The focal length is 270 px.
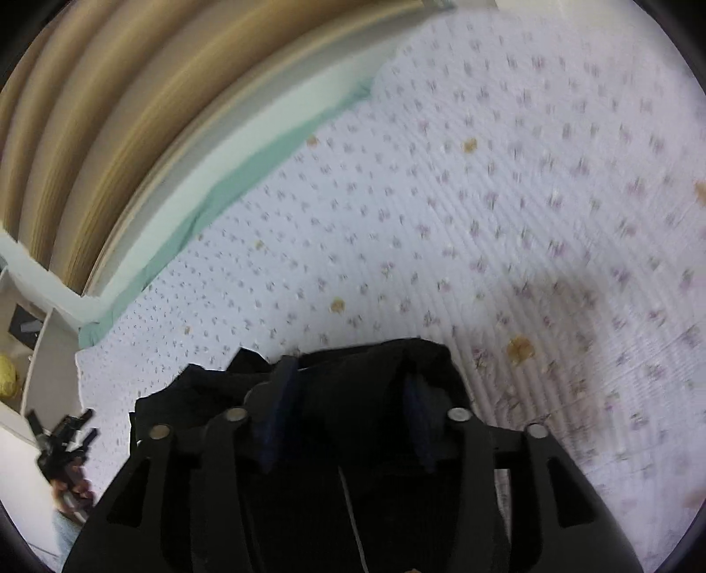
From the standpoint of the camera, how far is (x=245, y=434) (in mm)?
70

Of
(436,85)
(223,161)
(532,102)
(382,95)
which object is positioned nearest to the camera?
(532,102)

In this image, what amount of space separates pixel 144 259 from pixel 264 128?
0.593 metres

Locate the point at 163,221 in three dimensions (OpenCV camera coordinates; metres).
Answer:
(-0.551, -0.216, 0.644)

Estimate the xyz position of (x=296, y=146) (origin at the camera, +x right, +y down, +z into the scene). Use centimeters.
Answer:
(-11.4, -32.0, 51.2)

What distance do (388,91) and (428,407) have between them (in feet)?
1.605

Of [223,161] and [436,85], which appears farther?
[223,161]

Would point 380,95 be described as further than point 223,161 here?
No

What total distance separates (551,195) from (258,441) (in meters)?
0.276

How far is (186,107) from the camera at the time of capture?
0.418 m

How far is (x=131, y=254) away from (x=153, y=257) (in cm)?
8.7

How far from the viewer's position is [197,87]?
39.1 cm

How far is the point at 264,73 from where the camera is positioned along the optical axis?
411 mm

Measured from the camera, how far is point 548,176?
186mm

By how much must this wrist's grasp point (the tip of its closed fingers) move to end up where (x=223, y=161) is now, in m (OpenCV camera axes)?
(-0.319, -0.372, 0.442)

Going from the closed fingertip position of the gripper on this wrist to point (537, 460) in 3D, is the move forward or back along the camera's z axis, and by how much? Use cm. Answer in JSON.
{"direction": "back", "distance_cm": 7.9}

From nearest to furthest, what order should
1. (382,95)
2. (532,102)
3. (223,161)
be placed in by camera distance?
(532,102) → (382,95) → (223,161)

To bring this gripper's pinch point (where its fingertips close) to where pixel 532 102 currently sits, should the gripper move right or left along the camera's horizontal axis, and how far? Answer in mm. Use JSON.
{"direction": "right", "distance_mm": 194}

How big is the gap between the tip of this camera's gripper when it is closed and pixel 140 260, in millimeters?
934

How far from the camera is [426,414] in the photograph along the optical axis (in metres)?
0.080

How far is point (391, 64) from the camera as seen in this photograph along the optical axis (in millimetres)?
347

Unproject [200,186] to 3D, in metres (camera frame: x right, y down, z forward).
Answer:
(-0.398, -0.290, 0.601)

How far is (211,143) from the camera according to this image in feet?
1.702

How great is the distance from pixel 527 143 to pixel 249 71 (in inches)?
21.60

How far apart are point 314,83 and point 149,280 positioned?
75.7cm

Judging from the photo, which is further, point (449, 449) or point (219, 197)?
point (219, 197)

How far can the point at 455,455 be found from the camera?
63 mm
